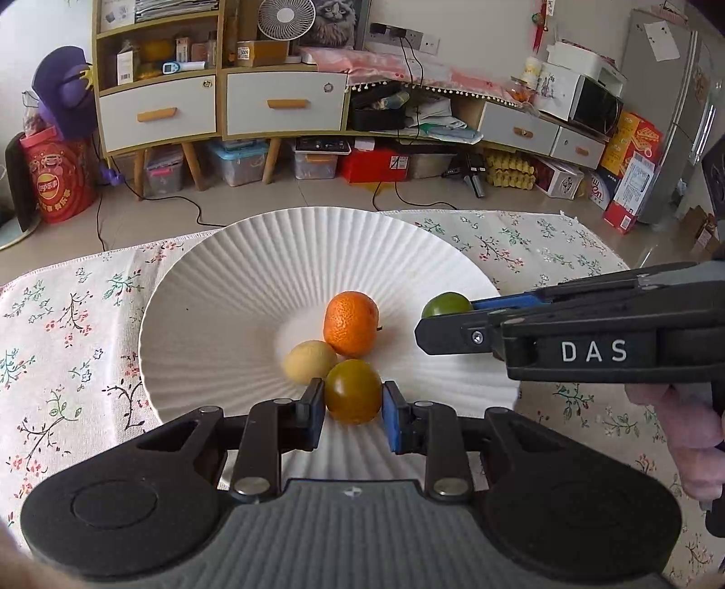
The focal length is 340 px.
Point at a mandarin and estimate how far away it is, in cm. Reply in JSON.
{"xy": [351, 316], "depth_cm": 17.6}
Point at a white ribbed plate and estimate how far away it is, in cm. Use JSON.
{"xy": [250, 293], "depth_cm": 20.5}
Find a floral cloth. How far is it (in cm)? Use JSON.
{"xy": [74, 397], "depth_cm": 15.1}
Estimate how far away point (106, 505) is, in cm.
4.1
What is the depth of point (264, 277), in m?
0.21
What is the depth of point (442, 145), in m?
1.11
